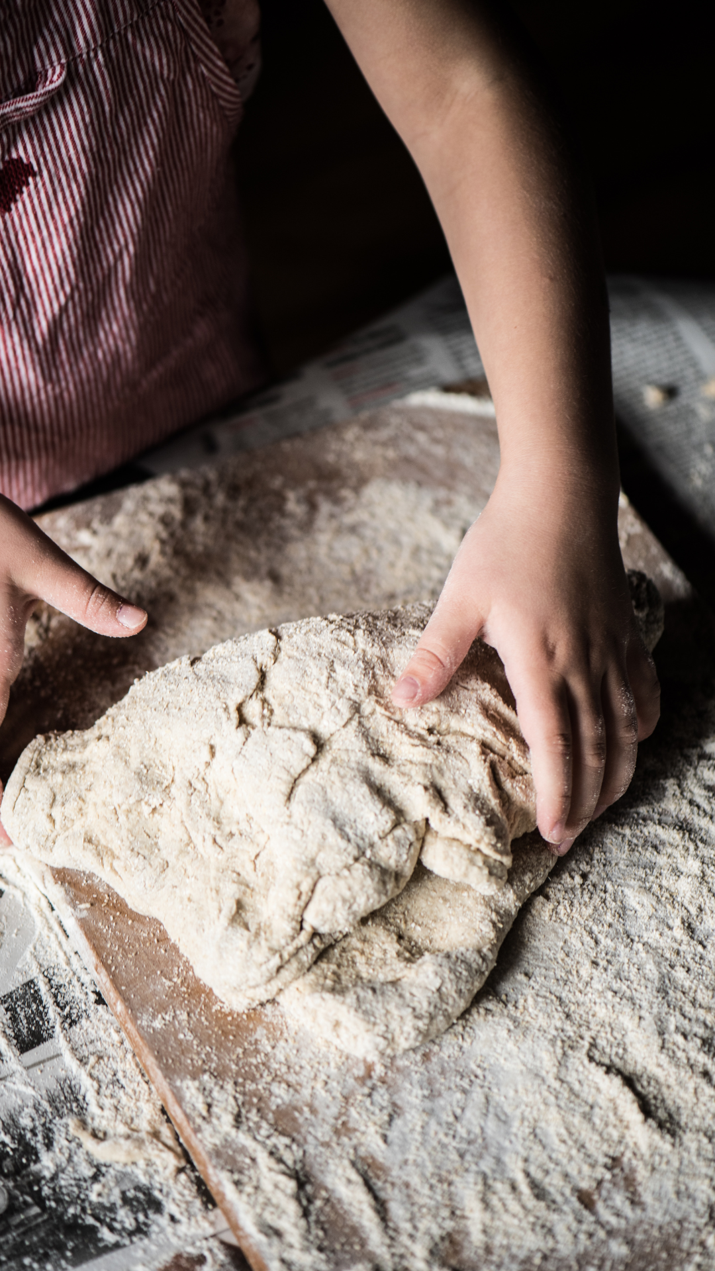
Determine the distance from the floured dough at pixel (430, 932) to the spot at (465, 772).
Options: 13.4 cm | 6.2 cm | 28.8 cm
6.2 cm

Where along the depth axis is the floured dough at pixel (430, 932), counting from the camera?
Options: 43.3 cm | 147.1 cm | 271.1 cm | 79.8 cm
43.3 cm

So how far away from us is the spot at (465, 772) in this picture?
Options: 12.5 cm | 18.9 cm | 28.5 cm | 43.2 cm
43.2 cm

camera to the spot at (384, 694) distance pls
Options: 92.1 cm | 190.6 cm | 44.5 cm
44.5 cm

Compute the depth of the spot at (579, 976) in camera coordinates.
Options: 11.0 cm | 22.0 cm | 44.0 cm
44.0 cm

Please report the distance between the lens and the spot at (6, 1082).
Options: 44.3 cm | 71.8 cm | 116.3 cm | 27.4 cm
44.3 cm

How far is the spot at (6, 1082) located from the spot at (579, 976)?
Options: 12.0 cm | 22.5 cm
22.5 cm

